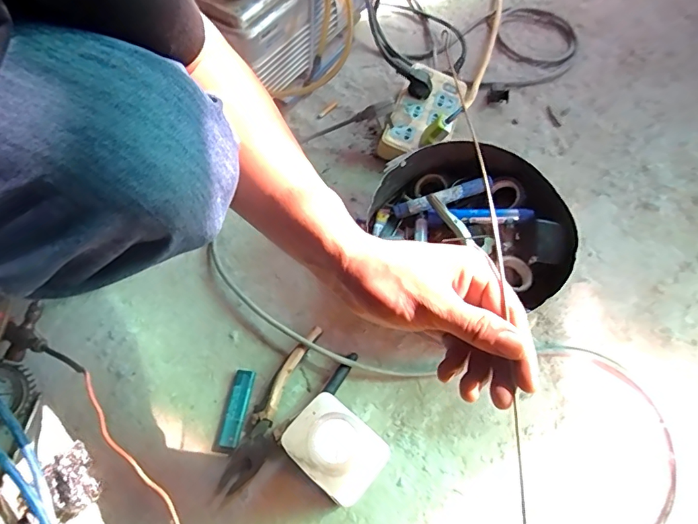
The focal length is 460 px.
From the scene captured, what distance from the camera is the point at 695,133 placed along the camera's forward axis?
716mm

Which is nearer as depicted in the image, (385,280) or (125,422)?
(385,280)

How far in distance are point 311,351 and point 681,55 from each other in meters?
0.831

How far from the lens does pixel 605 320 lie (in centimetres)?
58.9

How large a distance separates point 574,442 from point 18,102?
22.95 inches

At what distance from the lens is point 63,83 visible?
0.785ft

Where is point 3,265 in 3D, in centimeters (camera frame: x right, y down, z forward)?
(-19.5, 0.2, 26.0)

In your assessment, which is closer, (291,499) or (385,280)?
(385,280)

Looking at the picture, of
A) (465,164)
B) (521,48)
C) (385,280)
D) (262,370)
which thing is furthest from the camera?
(521,48)

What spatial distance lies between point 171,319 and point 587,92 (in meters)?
0.746

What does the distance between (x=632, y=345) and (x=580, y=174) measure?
0.898 ft

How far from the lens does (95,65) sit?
24.8cm

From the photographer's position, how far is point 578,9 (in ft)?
2.868

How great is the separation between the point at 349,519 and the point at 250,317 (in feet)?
0.805

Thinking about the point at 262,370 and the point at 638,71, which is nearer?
the point at 262,370

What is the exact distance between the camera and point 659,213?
0.670m

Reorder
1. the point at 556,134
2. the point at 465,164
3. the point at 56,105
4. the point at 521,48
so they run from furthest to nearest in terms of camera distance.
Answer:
the point at 521,48 → the point at 556,134 → the point at 465,164 → the point at 56,105

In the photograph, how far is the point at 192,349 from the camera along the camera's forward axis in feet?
1.787

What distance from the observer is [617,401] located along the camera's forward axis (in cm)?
53.5

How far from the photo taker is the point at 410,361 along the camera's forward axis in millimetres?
541

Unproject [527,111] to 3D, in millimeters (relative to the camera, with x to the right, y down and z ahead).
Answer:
(294, -247, 757)

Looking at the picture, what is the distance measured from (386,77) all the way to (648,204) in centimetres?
45.0

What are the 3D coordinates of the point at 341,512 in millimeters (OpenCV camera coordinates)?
(-8, 254, 468)
